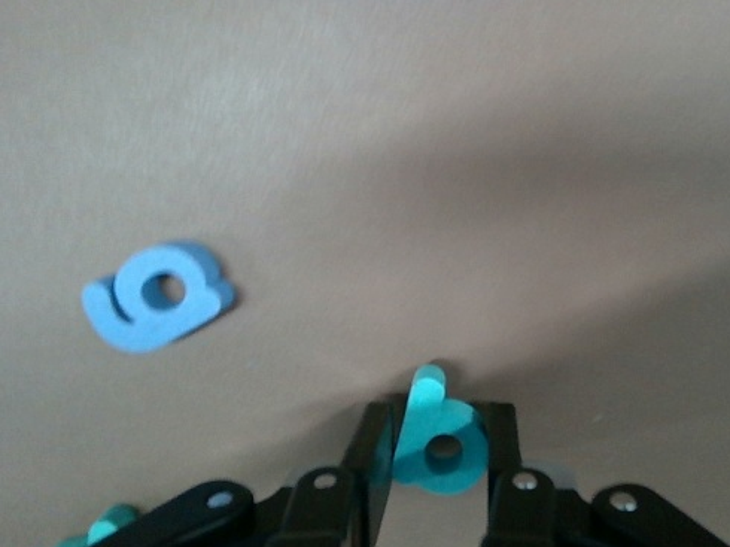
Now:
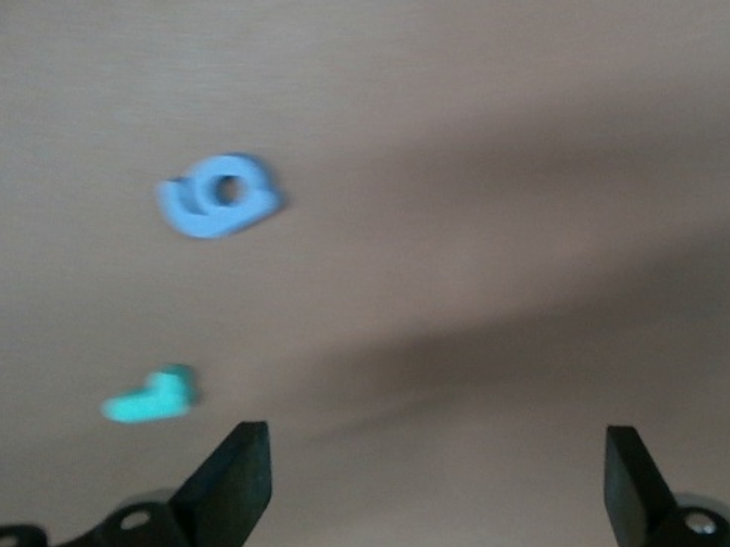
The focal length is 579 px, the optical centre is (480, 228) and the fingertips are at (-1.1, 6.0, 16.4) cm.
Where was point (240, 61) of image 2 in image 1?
[174, 127]
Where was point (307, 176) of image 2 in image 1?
[265, 263]
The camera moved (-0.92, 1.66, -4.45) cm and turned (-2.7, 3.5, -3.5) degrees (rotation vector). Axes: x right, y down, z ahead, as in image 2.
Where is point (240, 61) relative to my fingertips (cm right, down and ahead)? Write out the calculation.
In image 1: (174, 127)
Lens distortion: small
With the camera's turn undone = (174, 127) rotated by (2.7, -3.5, 3.5) degrees = (132, 74)
Parallax in x = 132 - 240 = -108 px
Pixels from centre = 132 - 480 = -348 px
Depth = (focal length * move right - pixels from centre * move ahead) / parallax = (579 * (-0.92) - (-348) * (-4.45)) / (-108) = (-532.68 - 1548.6) / (-108) = -2081.28 / (-108) = 19.3 cm
Right of the camera = (x - centre x) * depth / focal length = (240 - 480) * 19.3 / 579 = -8.0 cm
Down from the camera = (y - centre y) * depth / focal length = (61 - 228) * 19.3 / 579 = -5.6 cm
From the fingertips = (right, down, depth) - fingertips = (-8.0, -5.6, 19.3) - (-1.1, 6.0, 16.4) = (-6.9, -11.6, 2.9) cm
Would the fingertips close on that exact spot? no
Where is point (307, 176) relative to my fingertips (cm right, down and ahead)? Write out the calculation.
In image 1: (265, 263)
Lens distortion: small
With the camera's turn undone = (265, 263) rotated by (2.7, -3.5, 3.5) degrees = (223, 222)
Parallax in x = 223 - 307 = -84 px
Pixels from centre = 223 - 480 = -257 px
Depth = (focal length * move right - pixels from centre * move ahead) / parallax = (579 * (-0.92) - (-257) * (-4.45)) / (-84) = (-532.68 - 1143.65) / (-84) = -1676.33 / (-84) = 20.0 cm
Right of the camera = (x - centre x) * depth / focal length = (307 - 480) * 20.0 / 579 = -6.0 cm
Down from the camera = (y - centre y) * depth / focal length = (176 - 228) * 20.0 / 579 = -1.8 cm
From the fingertips = (right, down, depth) - fingertips = (-6.0, -1.8, 20.0) - (-1.1, 6.0, 16.4) = (-4.9, -7.8, 3.6) cm
Would the fingertips close on that exact spot? no
